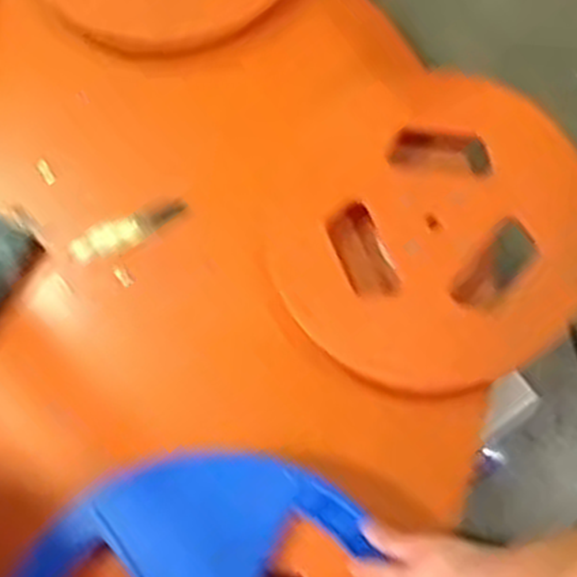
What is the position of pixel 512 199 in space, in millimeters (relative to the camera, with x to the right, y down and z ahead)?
(187, -74, 882)

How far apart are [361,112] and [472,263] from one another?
0.540 feet

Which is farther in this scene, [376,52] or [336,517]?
[376,52]

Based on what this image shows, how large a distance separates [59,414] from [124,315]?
10.1cm

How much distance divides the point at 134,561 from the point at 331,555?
145 millimetres

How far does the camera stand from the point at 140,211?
91.2 centimetres

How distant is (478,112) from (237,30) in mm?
220

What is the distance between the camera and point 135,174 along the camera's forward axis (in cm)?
92.8

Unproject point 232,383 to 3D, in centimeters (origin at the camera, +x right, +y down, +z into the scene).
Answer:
(-4.6, 7.8, 90.1)

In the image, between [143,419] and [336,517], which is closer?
[336,517]

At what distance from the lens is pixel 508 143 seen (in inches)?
35.02

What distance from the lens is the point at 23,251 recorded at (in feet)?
2.995

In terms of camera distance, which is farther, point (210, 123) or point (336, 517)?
point (210, 123)

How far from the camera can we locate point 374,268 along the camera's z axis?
88.0 centimetres

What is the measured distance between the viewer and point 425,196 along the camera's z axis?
893 millimetres

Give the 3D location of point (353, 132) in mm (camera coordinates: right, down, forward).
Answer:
(55, -133, 910)

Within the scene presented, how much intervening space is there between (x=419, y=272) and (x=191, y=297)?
192 mm

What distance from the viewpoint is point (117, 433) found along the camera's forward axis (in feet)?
3.064

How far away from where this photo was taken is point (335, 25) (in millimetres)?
936

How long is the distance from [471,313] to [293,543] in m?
0.228

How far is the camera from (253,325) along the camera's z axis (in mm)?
887
